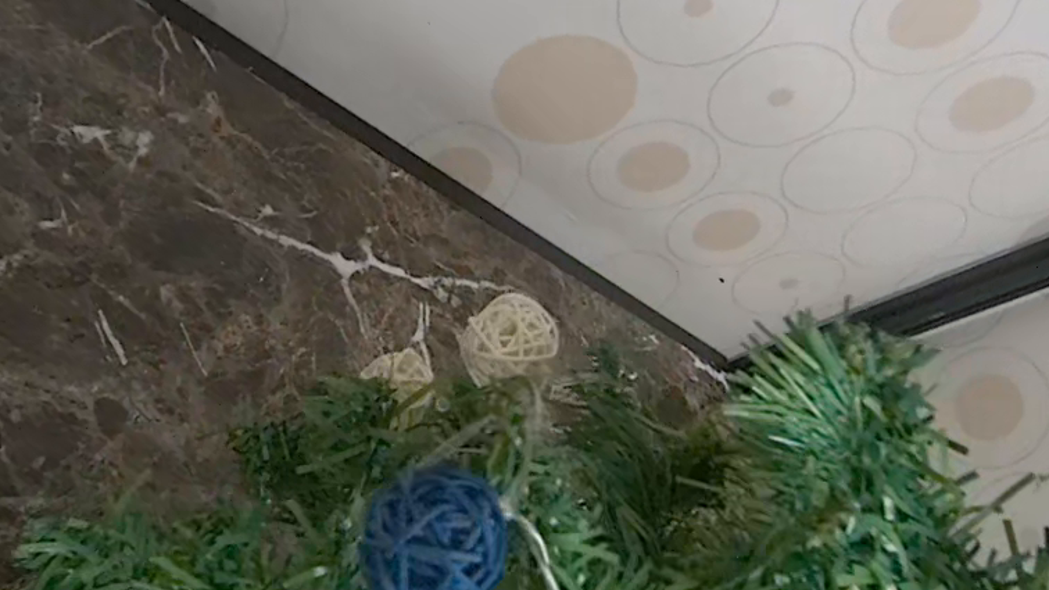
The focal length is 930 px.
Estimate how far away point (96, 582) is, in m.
0.230
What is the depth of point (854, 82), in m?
0.669
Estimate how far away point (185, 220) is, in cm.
48.8
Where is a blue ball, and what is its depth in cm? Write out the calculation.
Pixel: (430, 536)
Opposite edges: (364, 570), (507, 522)
Apparent size = sqrt((507 - 364)**2 + (570 - 522)**2) = 151 px
Physical size ~ 2.7 cm
Distance from the camera = focal length * physical size / apparent size = 930 * 2.7 / 151 = 16.6 cm
